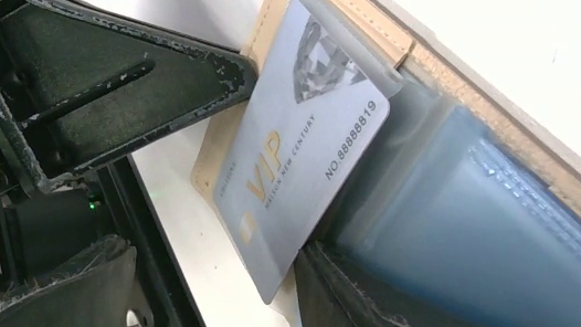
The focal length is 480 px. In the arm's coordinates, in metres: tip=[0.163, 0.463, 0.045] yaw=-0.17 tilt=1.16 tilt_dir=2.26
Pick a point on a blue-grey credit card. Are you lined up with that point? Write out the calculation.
Blue-grey credit card: pixel (319, 106)
Spot straight below the gripper: (265, 238)
Gap right in the picture ≈ 0.022 m
Gap up in the picture ≈ 0.045 m
Picture right, in the arm's axes = (cos(yaw), sin(yaw)) = (cos(-0.17), sin(-0.17)) = (0.986, -0.169)
Picture up, in the arm's axes = (-sin(yaw), cos(yaw)) = (0.169, 0.986)
Move = gap right × picture right + gap up × picture up = 0.022 × (0.986, -0.169) + 0.045 × (0.169, 0.986) = (0.029, 0.041) m
New position = tip + move = (0.163, 0.463) + (0.029, 0.041) = (0.192, 0.504) m
Distance to move = √(0.029² + 0.041²) = 0.050 m
Lined up (within 0.02 m)? 0.050 ≥ 0.02, so no
